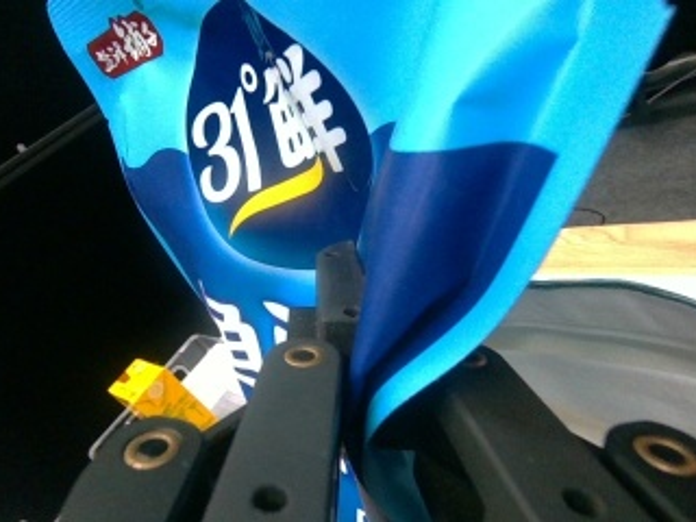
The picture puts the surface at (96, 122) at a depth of 108.7 centimetres.
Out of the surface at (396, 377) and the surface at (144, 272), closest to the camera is the surface at (396, 377).
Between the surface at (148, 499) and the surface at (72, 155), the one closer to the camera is the surface at (148, 499).
